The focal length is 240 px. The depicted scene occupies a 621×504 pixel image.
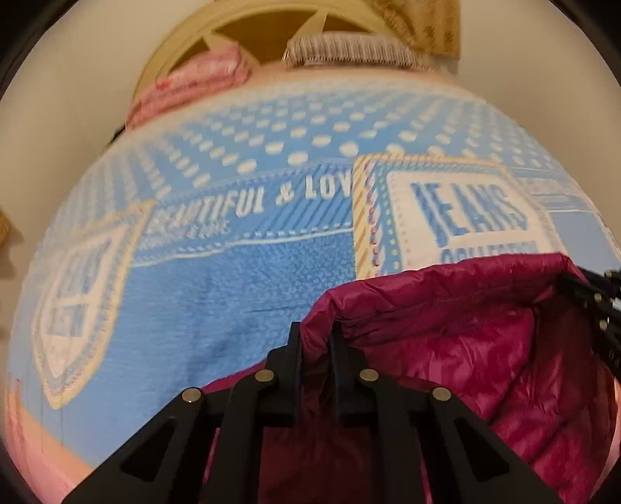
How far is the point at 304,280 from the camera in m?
0.203

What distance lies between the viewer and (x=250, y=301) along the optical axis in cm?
19.5

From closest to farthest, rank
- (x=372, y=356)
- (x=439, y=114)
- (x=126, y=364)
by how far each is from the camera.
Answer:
(x=372, y=356) < (x=126, y=364) < (x=439, y=114)

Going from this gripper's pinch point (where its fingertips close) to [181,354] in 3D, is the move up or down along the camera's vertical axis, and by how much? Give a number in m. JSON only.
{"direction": "down", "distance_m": 0.039}

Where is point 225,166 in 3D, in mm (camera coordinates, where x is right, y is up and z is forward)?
(-132, 152, 322)

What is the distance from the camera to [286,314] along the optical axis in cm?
18.8

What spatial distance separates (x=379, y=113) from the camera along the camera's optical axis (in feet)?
1.288

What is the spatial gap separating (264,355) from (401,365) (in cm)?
9.9

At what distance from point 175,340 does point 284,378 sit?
151 millimetres

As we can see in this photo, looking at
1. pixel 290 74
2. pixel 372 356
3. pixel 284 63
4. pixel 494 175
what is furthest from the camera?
pixel 284 63

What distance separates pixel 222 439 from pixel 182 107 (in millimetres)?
972

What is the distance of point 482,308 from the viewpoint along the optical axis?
0.447 feet

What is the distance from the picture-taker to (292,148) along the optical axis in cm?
32.7

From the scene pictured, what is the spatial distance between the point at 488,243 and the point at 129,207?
519 mm

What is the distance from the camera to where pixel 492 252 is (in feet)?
0.666

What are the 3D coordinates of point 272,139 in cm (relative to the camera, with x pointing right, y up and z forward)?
(-6.8, 21.3, 35.3)

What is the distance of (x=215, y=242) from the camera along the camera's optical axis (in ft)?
0.771

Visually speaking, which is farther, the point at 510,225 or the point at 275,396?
the point at 510,225

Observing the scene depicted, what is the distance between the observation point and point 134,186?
0.349m

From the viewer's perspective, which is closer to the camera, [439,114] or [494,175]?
[494,175]

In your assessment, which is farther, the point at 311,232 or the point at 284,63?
the point at 284,63

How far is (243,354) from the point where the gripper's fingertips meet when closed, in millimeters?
75

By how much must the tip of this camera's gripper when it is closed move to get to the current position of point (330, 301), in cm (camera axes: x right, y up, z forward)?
(0.8, 1.9, -2.3)

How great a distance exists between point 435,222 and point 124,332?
34.7 cm

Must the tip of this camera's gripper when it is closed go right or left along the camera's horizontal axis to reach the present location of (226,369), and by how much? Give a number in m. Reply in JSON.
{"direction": "left", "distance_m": 0.067}

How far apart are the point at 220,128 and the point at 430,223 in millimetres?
453

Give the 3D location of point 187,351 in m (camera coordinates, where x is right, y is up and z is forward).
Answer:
(-0.105, -0.071, 0.172)
